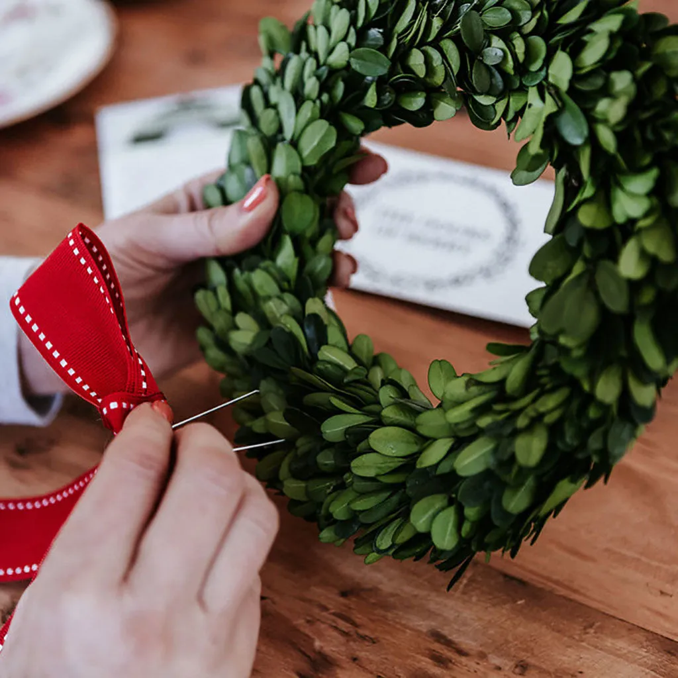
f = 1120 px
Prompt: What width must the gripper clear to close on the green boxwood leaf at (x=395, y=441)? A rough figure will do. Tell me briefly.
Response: Something like 11 millimetres.

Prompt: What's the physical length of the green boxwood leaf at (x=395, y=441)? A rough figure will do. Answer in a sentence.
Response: I'd put the green boxwood leaf at (x=395, y=441) at 20 millimetres.

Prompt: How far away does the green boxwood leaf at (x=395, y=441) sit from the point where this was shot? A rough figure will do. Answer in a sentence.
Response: I'd estimate 417 millimetres.

